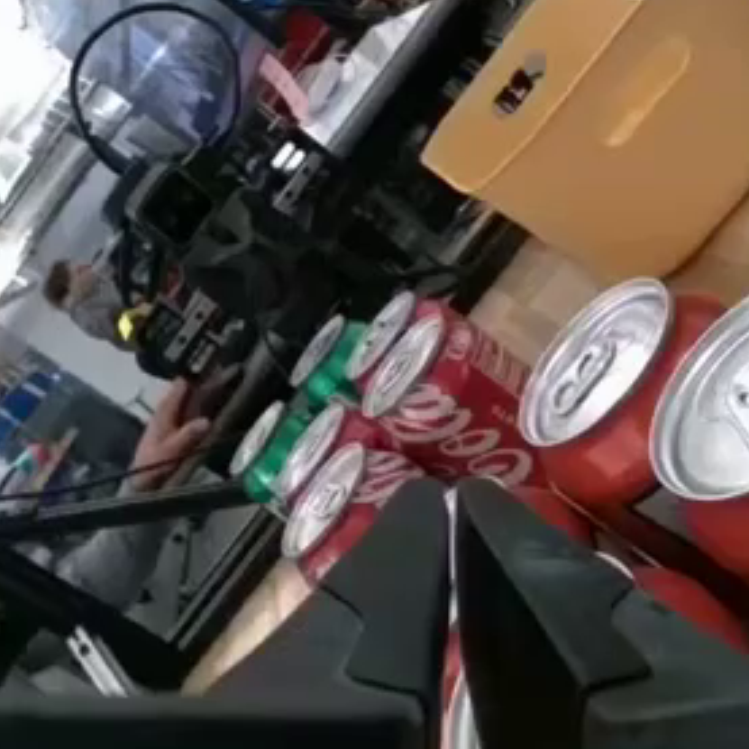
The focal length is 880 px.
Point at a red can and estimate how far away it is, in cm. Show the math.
Pixel: (360, 474)
Edges: (288, 555), (391, 451)
Apparent size = √((391 - 288)² + (555 - 451)²) = 146 px
Physical size ≈ 5.8 cm
Depth = focal length · physical size / apparent size = 880 · 5.8 / 146 = 35.0 cm
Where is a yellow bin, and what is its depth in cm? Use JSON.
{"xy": [636, 104], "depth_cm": 44.1}
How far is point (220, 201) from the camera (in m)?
0.586
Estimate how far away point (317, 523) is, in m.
0.345
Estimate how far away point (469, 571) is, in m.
0.090
